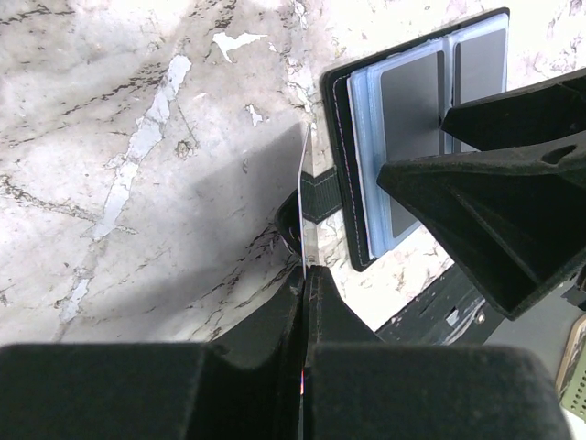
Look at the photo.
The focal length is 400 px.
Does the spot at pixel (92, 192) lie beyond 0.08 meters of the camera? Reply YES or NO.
YES
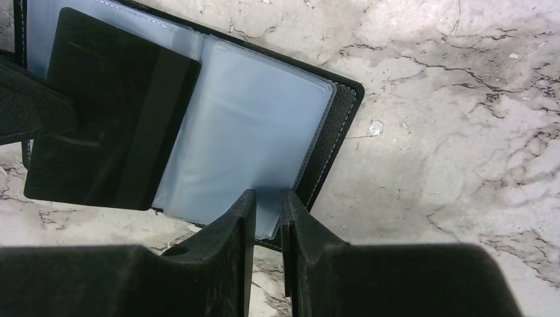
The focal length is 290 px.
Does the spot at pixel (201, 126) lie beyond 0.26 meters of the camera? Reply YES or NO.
NO
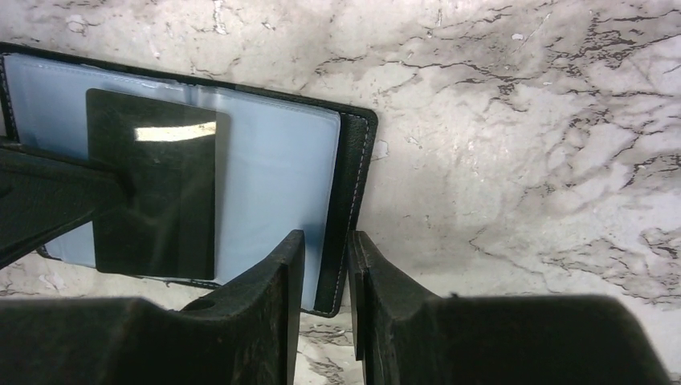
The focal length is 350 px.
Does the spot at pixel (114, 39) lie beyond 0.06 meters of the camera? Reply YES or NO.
YES
